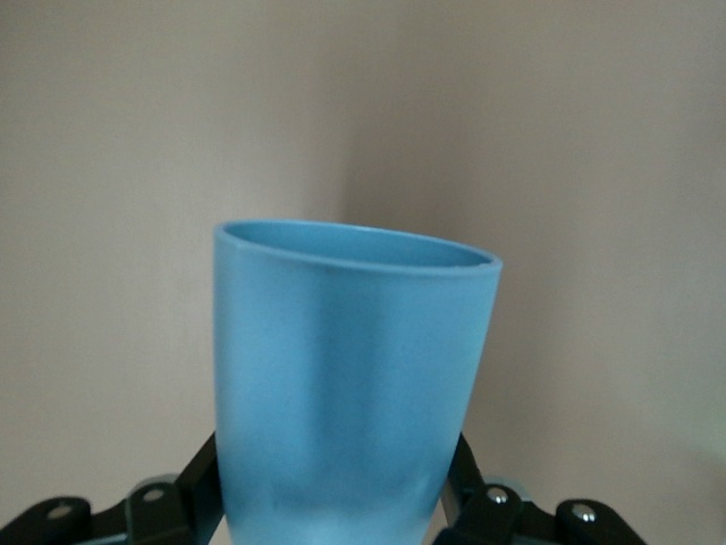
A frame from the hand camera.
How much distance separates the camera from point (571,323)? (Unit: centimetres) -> About 40.7 cm from the camera.
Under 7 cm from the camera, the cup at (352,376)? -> nope
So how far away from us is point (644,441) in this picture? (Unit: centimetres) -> The depth is 43.3 cm.
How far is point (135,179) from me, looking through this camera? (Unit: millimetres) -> Somewhere near 337 mm.
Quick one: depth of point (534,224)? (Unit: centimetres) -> The camera is 39.2 cm from point (534,224).
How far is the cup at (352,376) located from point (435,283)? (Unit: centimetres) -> Just about 3.0 cm.
